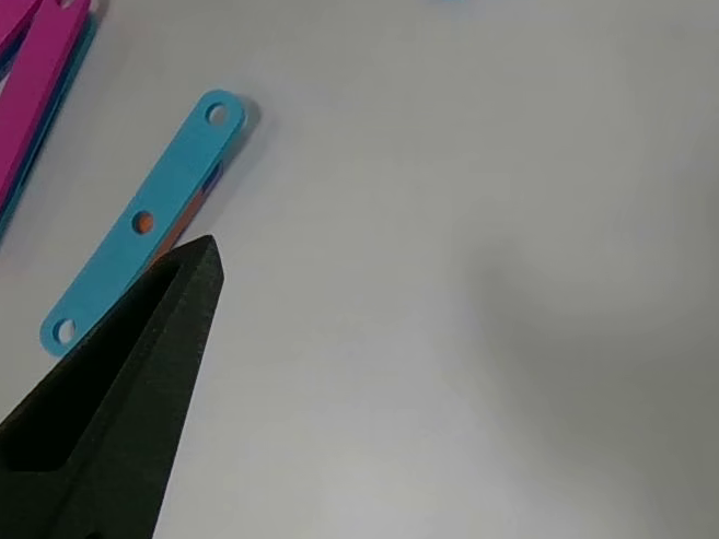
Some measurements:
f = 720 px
Operator: At what distance from the camera does point (324, 153) appear?
Robot: ~27.7 cm.
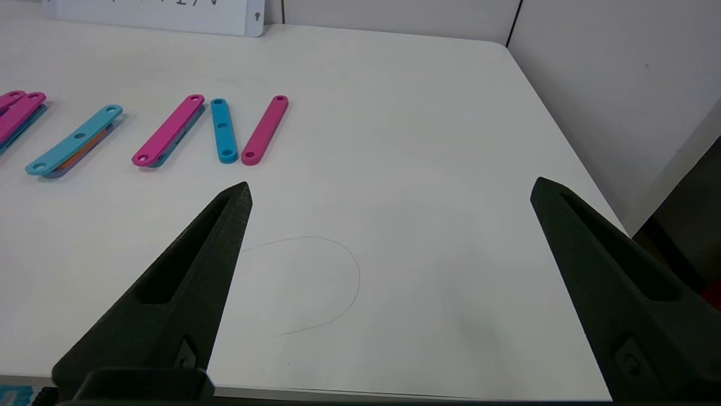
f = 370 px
Operator: At what distance from the camera does point (178, 84) appear?
Robot: ~45.3 cm.
